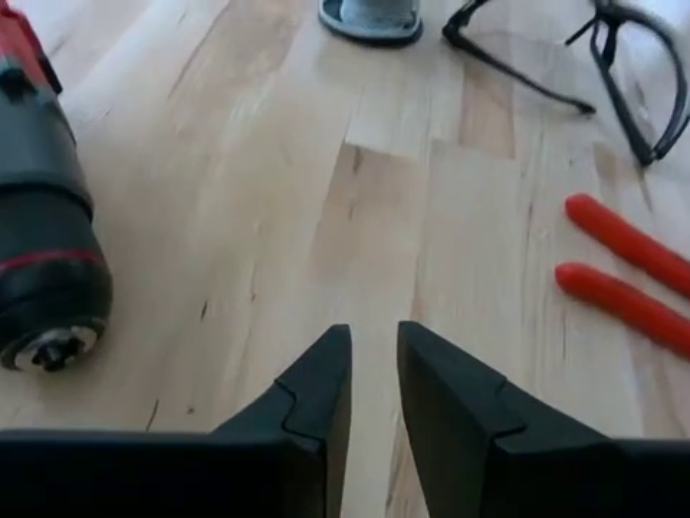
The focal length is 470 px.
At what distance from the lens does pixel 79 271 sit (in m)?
0.131

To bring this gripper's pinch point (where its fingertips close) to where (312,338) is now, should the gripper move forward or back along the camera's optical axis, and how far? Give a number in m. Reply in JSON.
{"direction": "forward", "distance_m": 0.060}

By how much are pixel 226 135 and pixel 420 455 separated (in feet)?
0.590

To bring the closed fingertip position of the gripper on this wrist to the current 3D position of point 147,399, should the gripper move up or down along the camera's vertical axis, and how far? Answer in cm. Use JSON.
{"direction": "down", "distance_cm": 2.5}

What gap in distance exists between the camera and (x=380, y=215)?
0.683 ft

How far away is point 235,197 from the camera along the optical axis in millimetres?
200

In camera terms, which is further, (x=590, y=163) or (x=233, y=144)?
(x=590, y=163)

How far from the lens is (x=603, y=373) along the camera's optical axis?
0.181 metres

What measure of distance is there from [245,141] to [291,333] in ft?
0.333

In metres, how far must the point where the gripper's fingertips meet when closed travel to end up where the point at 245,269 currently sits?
0.085

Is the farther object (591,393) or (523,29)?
(523,29)

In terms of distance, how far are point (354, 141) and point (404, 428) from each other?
0.139 meters

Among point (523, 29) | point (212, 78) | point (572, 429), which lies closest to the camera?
point (572, 429)

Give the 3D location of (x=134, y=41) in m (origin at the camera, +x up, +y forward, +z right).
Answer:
(0.120, 0.251, -0.116)

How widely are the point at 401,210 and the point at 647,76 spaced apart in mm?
224

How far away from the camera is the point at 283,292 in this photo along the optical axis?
0.178 metres

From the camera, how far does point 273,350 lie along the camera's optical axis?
0.538 feet

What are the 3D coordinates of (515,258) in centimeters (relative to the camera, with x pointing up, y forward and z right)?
(0.0, 20.7, 7.4)

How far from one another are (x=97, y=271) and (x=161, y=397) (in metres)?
0.046

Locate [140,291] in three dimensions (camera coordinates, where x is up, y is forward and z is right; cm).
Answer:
(-1.2, 16.8, -7.6)

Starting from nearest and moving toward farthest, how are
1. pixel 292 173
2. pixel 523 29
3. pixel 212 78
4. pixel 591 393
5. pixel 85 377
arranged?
1. pixel 85 377
2. pixel 591 393
3. pixel 292 173
4. pixel 212 78
5. pixel 523 29

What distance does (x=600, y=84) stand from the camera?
0.982ft

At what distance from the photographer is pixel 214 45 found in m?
0.260

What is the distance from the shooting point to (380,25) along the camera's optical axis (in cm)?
27.7

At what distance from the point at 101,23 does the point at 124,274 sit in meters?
0.171

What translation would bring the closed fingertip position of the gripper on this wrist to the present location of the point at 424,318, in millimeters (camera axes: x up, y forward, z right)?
(-3, 72, 25)

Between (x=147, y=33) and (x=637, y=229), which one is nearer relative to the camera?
(x=637, y=229)
